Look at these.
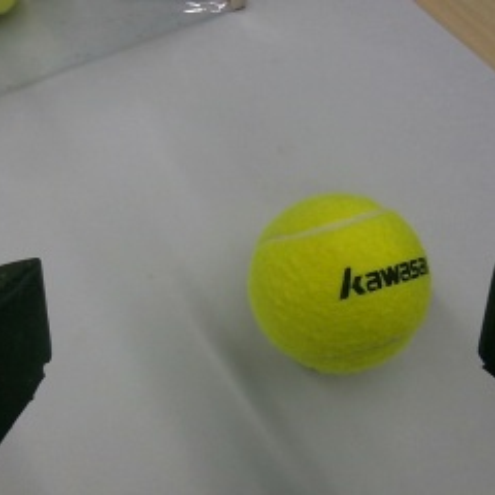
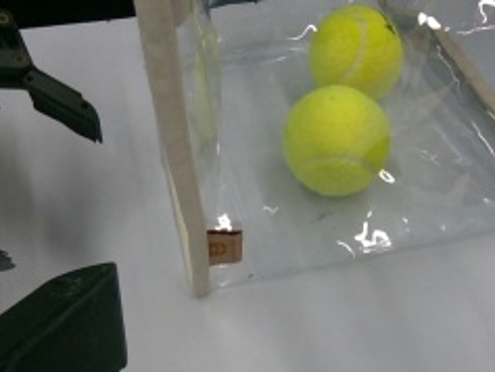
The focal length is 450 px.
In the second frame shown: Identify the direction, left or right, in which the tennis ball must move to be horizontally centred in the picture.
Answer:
Left
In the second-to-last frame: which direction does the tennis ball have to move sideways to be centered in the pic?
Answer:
Left
